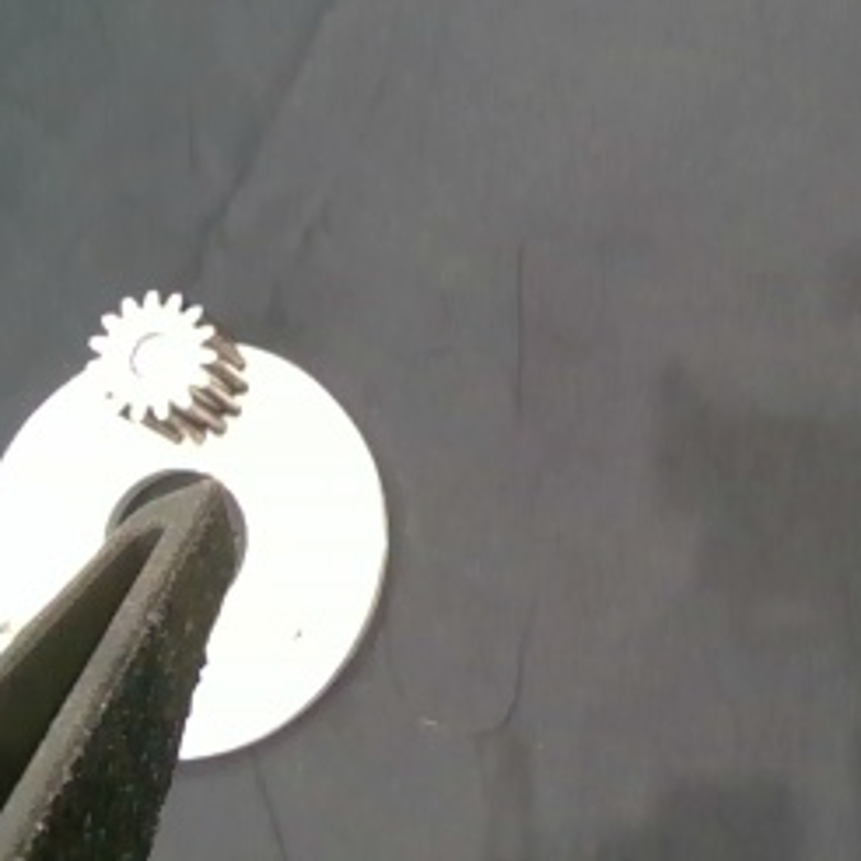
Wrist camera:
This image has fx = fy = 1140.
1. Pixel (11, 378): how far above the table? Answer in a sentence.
It's 0 millimetres up.
